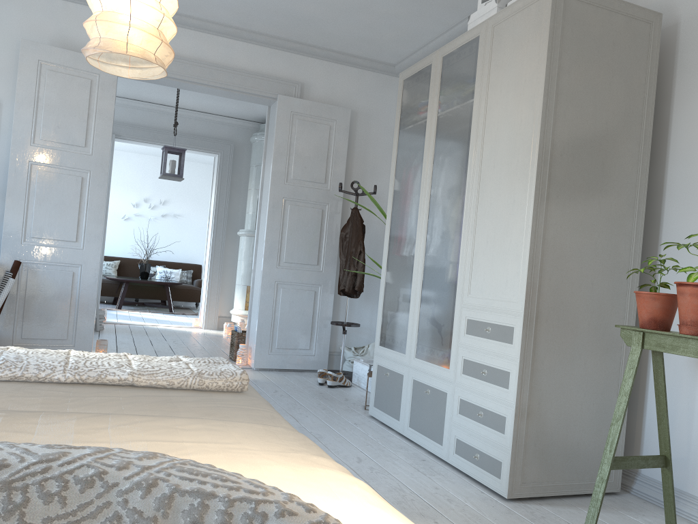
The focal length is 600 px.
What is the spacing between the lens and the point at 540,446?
2553 mm

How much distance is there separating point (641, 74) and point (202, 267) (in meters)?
10.1

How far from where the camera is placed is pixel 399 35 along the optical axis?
190 inches

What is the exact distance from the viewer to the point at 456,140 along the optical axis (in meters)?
5.65

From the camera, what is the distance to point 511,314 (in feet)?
8.43

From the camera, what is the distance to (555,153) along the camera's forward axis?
99.9 inches

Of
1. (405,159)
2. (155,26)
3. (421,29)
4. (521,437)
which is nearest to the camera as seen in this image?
(155,26)

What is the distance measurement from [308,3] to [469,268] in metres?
2.61

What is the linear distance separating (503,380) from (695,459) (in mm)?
856

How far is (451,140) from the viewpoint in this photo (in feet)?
18.6

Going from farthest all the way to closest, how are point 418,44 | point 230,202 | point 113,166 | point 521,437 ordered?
point 113,166, point 230,202, point 418,44, point 521,437

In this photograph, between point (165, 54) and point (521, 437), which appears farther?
point (521, 437)

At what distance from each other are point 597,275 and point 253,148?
596 centimetres

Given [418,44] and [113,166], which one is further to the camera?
[113,166]

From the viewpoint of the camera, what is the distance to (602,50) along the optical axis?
2.61 meters

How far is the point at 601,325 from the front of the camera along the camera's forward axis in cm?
266

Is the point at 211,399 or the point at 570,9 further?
the point at 570,9

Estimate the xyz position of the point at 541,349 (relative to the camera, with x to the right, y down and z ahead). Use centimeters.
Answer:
(81, 32, 254)

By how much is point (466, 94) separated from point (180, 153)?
9.61ft

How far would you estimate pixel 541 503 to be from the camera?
8.26 ft

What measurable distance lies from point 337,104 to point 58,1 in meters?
2.31

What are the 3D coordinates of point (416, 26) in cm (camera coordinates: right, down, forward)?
(52, -189, 464)

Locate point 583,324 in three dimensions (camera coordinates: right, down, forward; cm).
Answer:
(101, 22, 262)
